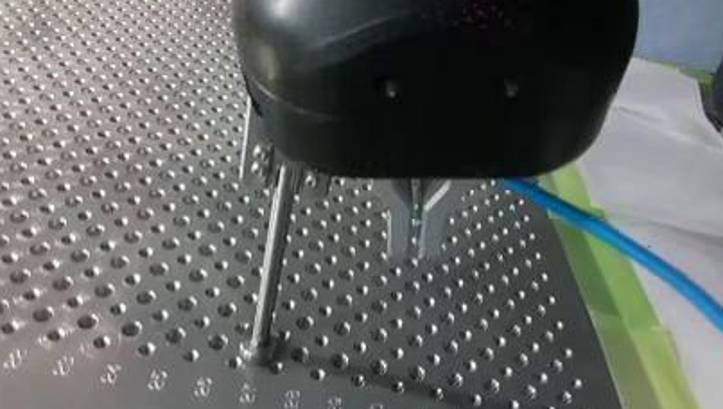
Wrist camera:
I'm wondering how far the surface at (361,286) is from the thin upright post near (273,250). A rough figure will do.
10 centimeters
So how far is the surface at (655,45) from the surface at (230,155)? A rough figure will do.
76 centimeters
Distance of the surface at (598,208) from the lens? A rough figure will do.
44 centimeters
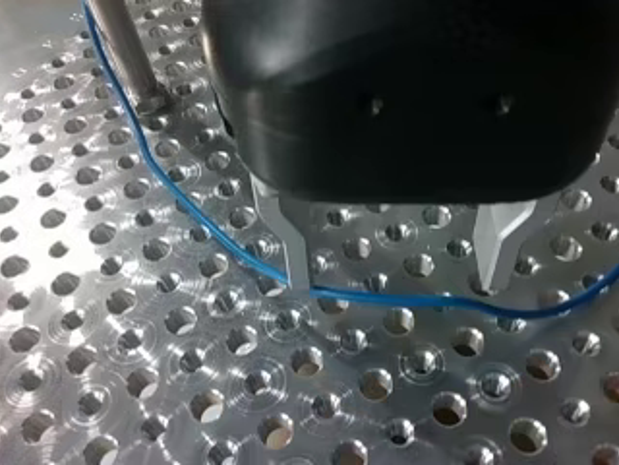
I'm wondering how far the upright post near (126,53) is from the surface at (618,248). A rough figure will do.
17 centimeters
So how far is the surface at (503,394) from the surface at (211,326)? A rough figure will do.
8 centimeters
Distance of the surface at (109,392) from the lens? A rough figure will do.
16 centimeters
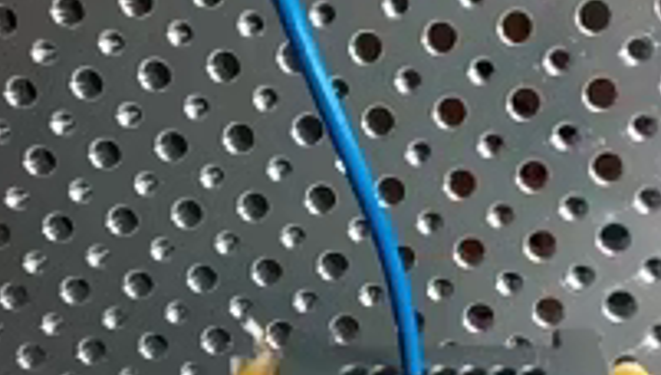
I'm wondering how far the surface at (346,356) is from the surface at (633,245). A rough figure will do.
16 centimeters
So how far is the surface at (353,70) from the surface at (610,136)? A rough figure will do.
7 centimeters
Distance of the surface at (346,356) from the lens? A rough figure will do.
13 centimeters
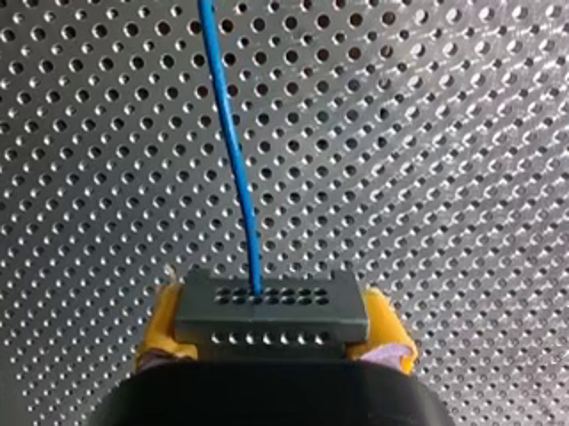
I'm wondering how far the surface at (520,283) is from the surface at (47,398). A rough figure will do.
43 centimeters
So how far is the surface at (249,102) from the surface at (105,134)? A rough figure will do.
10 centimeters
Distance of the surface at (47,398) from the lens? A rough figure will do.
49 centimeters
